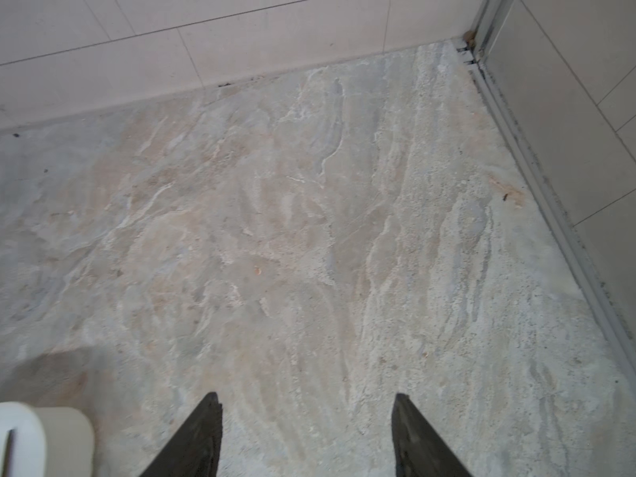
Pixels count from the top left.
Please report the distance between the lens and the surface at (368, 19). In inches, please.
About 17.3 inches

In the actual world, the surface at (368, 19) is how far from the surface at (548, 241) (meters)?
About 0.402 meters

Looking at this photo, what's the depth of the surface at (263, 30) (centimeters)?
About 42.4 centimeters

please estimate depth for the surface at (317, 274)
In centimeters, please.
About 32.3 centimeters

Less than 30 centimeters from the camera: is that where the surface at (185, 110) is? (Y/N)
N

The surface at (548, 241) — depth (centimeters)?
About 31.9 centimeters

